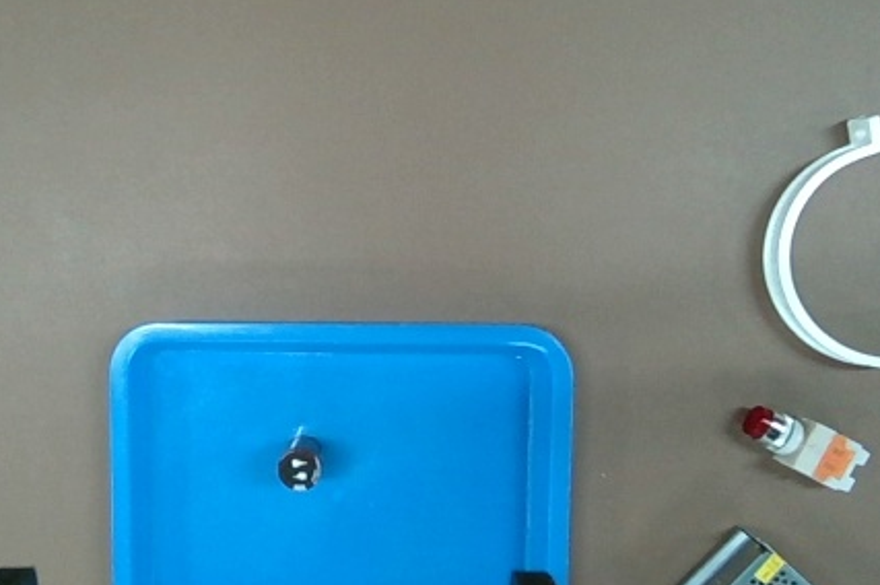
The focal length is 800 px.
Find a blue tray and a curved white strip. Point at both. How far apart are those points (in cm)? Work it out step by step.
Blue tray: at (369, 573), depth ≈ 61.1 cm
Curved white strip: at (864, 145), depth ≈ 55.7 cm
Offset in the image plane ≈ 47.0 cm
Depth offset = 61.1 − 55.7 = 5.4 cm
Distance = √(offset in the image plane² + depth offset²) = √(47.0² + 5.4²) = 47.3 cm
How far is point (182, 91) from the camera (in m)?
0.602
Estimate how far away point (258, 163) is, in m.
0.602
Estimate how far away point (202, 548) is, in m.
0.618
